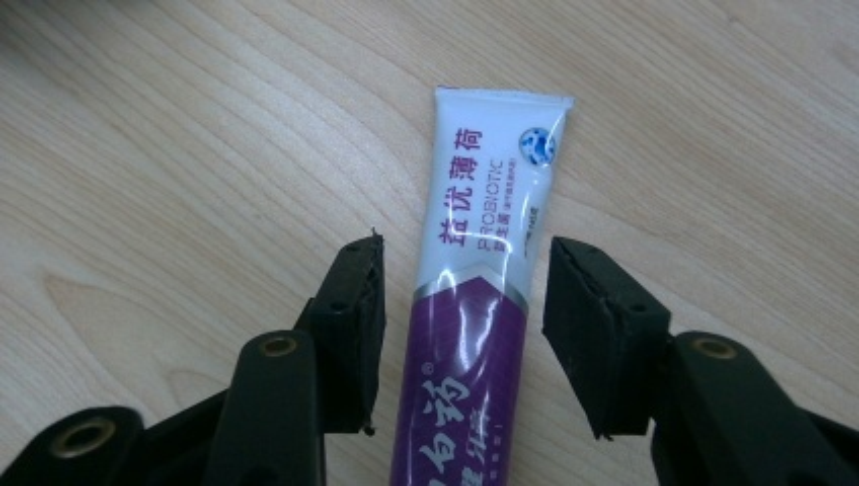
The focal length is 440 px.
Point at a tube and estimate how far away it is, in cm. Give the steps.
Pixel: (499, 126)
Opposite edges: (417, 283), (528, 296)
Size in pixels = sqrt((528 - 417)^2 + (296 - 283)^2) = 112 px
True size ≈ 3.3 cm
Depth = focal length * true size / size in pixels = 440 * 3.3 / 112 = 13.0 cm
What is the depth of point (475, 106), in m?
0.14
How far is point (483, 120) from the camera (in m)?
0.14
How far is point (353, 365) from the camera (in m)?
0.07
